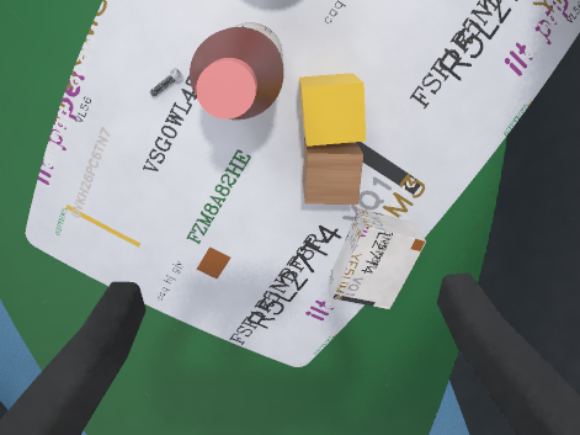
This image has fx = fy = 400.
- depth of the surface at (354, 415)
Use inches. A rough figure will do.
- 24 in, roughly.
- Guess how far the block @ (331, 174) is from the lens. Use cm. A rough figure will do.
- I'd estimate 34 cm.
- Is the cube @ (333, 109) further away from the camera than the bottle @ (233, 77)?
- yes
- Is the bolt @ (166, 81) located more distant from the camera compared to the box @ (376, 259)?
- no
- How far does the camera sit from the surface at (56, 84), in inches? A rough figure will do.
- 13 in, roughly.
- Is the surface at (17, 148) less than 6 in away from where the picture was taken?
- no
